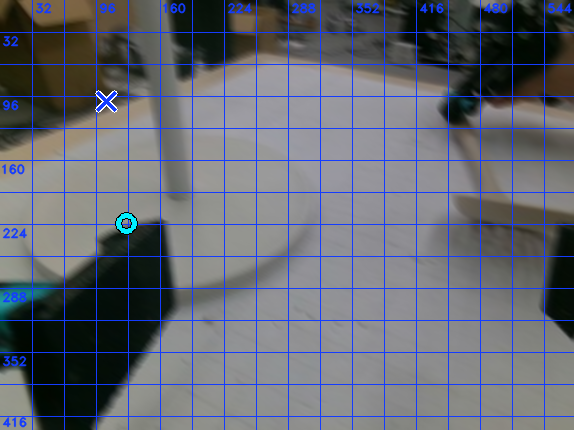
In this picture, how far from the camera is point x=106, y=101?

Approximately 2.139 m.

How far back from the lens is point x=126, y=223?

Approximately 0.283 m.

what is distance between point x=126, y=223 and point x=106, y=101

Approximately 2.125 m.

